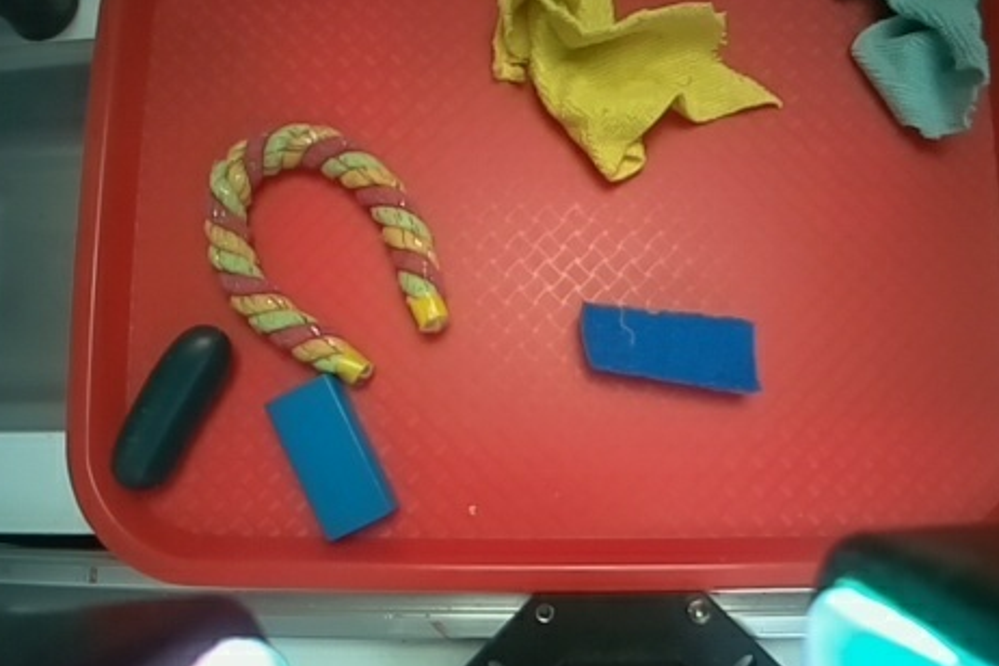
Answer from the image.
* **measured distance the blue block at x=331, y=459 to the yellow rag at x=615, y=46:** 20.0 centimetres.
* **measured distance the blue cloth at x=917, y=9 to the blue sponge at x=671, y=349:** 17.8 centimetres.
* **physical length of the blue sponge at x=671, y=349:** 6.9 centimetres.
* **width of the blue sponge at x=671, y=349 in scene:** 2.8 centimetres.
